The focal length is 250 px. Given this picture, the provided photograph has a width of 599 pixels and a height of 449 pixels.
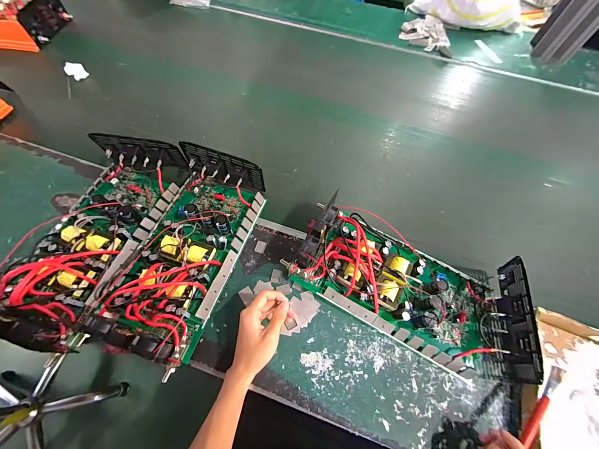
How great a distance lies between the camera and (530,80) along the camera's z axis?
0.854 metres

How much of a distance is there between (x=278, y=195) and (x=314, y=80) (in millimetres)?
603

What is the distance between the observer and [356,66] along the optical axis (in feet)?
2.924

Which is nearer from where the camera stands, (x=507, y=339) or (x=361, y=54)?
(x=507, y=339)

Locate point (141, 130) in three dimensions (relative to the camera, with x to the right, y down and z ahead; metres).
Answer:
(-0.404, -0.241, 0.649)

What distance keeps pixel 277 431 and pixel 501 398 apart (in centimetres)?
40.3

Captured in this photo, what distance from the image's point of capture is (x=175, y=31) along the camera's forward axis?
3.047 ft

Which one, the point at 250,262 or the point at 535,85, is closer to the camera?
the point at 250,262

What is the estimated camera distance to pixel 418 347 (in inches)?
16.73

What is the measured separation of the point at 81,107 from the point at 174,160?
0.396 m

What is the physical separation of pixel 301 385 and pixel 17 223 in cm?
65.9

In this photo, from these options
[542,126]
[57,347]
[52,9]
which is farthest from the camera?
[52,9]

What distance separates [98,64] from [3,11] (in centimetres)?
38.1

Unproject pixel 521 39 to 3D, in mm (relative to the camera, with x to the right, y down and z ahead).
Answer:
(862, -721, 990)

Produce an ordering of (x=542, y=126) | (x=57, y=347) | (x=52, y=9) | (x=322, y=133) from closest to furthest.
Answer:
(x=57, y=347), (x=322, y=133), (x=542, y=126), (x=52, y=9)

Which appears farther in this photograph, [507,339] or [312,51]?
[312,51]

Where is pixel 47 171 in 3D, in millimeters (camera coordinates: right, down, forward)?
(-572, -119, 576)

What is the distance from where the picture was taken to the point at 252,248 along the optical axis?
0.505m

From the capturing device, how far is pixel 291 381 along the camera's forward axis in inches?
15.83

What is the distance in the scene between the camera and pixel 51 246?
0.457 meters

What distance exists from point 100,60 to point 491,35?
1.380m

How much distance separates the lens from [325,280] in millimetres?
468

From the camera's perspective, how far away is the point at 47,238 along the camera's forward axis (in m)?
0.484
